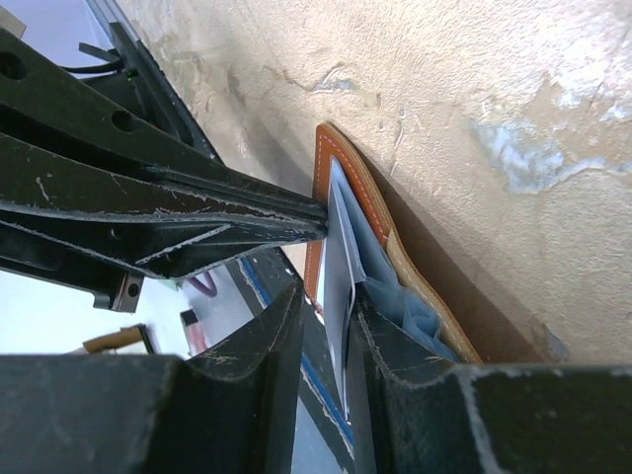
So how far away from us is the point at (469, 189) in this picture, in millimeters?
Approx. 98 millimeters.
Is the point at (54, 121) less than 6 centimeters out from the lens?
Nope.
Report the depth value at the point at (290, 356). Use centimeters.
Approx. 8.0 centimeters.
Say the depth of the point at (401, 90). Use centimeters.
Approx. 10.5 centimeters.
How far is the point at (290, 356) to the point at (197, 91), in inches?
Approx. 9.2 inches.
